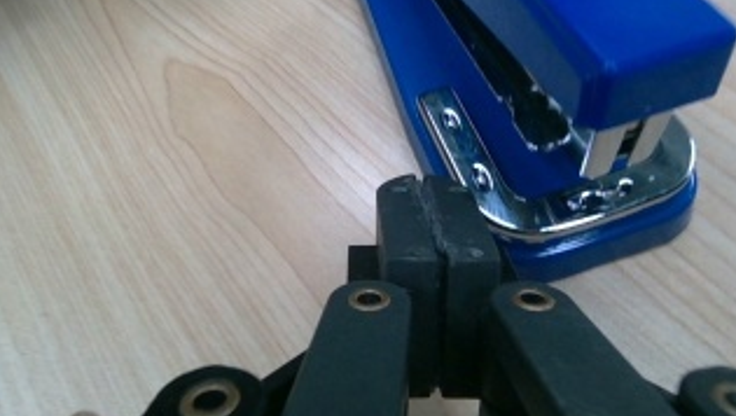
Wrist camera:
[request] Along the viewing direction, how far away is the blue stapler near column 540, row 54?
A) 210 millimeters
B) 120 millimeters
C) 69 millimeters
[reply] C)
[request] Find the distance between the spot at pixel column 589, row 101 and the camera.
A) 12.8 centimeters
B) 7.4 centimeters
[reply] B)
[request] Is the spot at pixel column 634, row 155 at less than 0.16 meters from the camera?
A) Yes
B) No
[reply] A)
